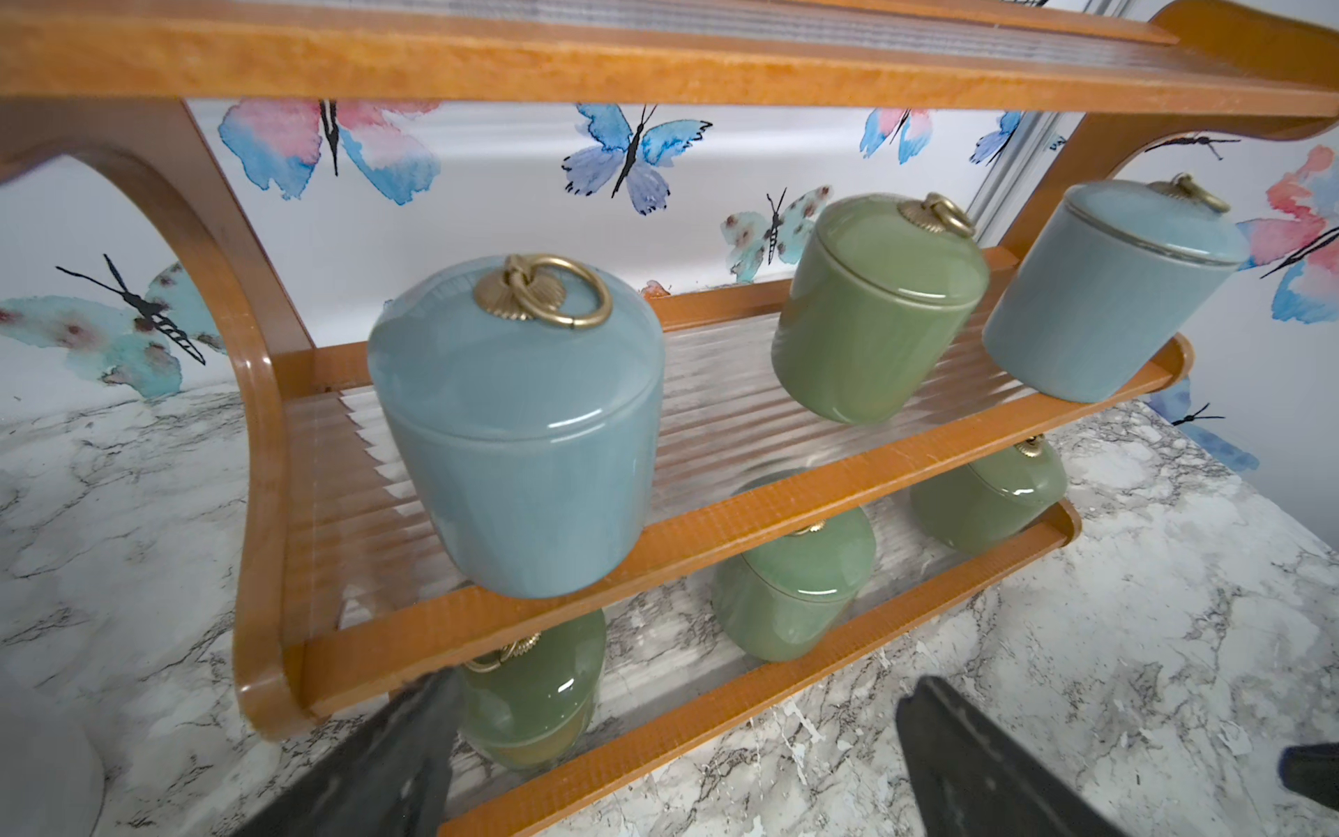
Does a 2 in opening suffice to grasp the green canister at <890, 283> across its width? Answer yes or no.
No.
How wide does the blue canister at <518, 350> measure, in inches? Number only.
2.6
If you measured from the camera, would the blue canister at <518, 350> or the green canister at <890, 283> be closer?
blue canister
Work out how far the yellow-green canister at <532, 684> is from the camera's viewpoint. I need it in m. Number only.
0.195
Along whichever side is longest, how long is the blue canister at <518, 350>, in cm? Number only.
9.6
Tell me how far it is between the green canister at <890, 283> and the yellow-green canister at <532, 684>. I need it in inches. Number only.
8.2
